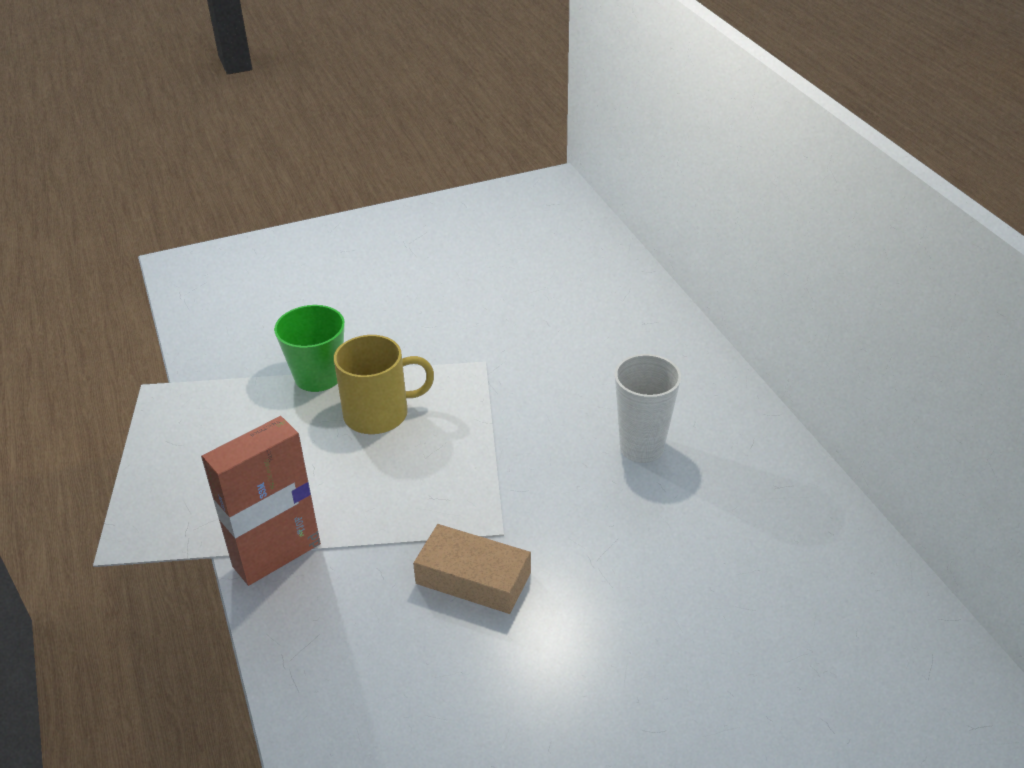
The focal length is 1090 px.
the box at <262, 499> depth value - 1.10 m
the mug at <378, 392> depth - 1.29 m
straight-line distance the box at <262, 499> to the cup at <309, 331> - 0.36 m
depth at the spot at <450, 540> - 1.16 m
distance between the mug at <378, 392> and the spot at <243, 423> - 0.19 m
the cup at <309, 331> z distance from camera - 1.41 m
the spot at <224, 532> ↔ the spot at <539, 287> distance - 0.62 m
